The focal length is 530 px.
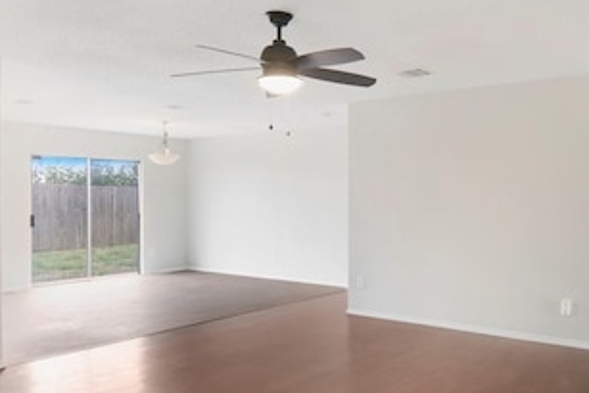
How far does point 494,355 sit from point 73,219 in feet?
25.0

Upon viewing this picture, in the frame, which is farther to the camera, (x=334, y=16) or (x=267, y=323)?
(x=267, y=323)

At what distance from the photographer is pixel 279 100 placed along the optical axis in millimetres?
6405

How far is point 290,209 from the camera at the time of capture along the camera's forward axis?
9.28 meters

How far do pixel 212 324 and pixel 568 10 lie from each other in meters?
4.90

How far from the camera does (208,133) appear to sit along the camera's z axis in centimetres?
1001

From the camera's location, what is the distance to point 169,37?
4.06m

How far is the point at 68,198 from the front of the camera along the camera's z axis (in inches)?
383

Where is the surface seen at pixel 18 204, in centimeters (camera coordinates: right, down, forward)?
(-410, 13, 910)

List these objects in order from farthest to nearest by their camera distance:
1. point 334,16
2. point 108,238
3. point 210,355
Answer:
point 108,238
point 210,355
point 334,16

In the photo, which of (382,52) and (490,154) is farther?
(490,154)

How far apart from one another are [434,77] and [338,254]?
424cm

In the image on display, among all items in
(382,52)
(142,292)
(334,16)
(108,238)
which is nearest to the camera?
(334,16)

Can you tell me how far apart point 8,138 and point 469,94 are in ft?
23.5

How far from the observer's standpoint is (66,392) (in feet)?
14.0

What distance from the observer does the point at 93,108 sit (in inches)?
295

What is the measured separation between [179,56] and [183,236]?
6.91m

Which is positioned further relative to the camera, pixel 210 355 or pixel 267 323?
pixel 267 323

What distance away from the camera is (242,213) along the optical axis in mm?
10101

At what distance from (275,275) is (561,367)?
5.98m

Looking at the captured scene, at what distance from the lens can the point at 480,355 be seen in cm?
453

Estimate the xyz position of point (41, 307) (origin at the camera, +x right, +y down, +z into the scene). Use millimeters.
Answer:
(-3177, 1457, 7609)

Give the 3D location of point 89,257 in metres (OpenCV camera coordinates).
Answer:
(-3.39, 1.07, 9.94)
